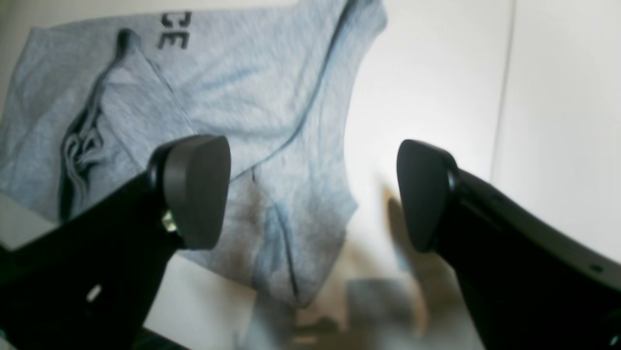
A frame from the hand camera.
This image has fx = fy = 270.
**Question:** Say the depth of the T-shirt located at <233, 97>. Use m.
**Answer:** 0.239m.

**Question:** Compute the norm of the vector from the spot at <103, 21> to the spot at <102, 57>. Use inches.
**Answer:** 1.9in.

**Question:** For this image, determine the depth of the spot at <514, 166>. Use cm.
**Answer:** 16.7cm.

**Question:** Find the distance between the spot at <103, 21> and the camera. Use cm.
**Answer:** 31.3cm.

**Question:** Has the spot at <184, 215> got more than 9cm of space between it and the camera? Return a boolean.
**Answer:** False

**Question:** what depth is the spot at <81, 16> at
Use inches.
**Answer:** 12.9in.

